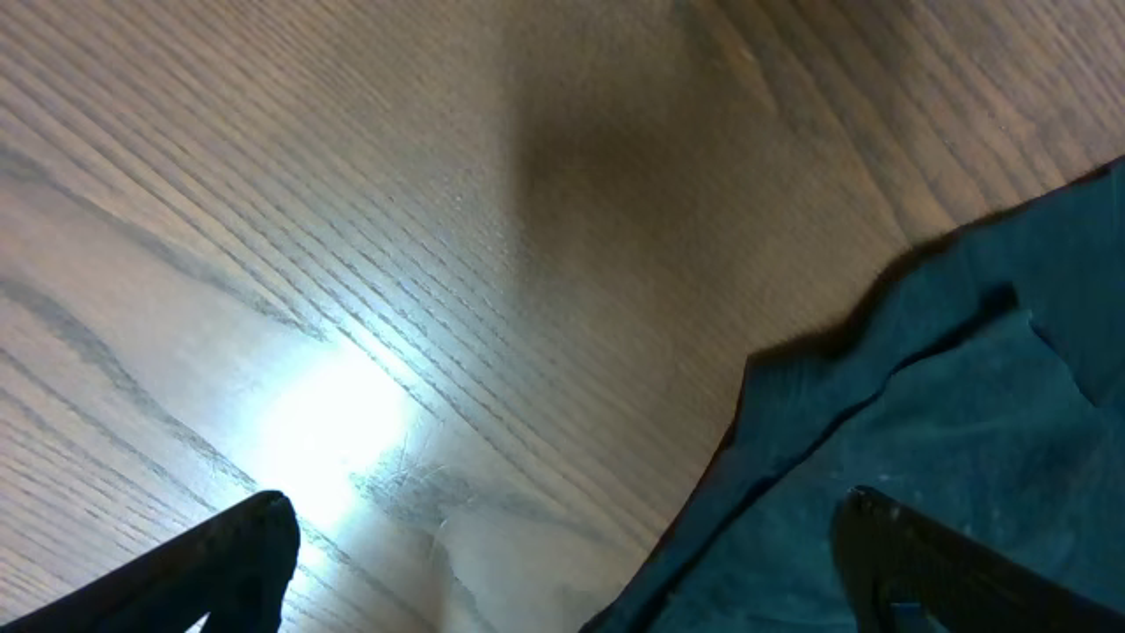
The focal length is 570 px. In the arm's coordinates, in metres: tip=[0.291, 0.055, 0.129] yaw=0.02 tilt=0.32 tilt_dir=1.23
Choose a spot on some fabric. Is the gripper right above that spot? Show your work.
Fabric: pixel (962, 412)
Going straight down, the gripper lands at: (524, 345)
Offset right in the picture: about 0.197 m
Offset up in the picture: about -0.032 m
Picture right, in the arm's axes = (cos(yaw), sin(yaw)) = (cos(0.02), sin(0.02)) = (1.000, 0.020)
Picture up, in the arm's axes = (-sin(yaw), cos(yaw)) = (-0.020, 1.000)
Move = offset right * picture right + offset up * picture up = 0.197 * (1.000, 0.020) + (-0.032) * (-0.020, 1.000) = (0.198, -0.028) m
New position = tip + move = (0.291, 0.055) + (0.198, -0.028) = (0.489, 0.027) m
Length of the move = sqrt(0.198^2 + (-0.028)^2) = 0.200 m
Lined up (within 0.02 m)? 0.200 >= 0.02, so no
